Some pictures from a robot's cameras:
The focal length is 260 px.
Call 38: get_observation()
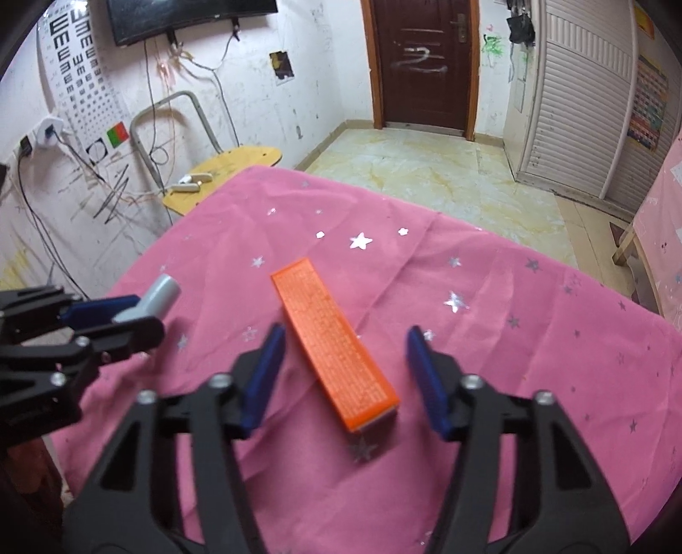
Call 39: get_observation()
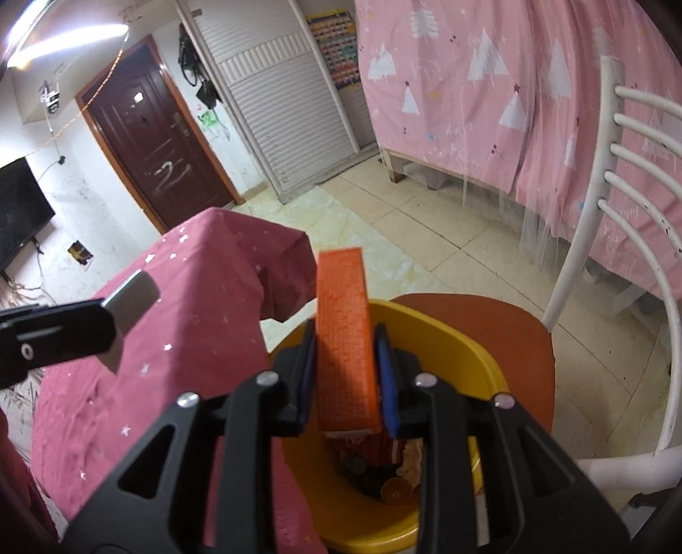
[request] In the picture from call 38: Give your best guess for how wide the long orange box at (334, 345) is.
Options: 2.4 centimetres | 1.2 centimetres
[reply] 2.4 centimetres
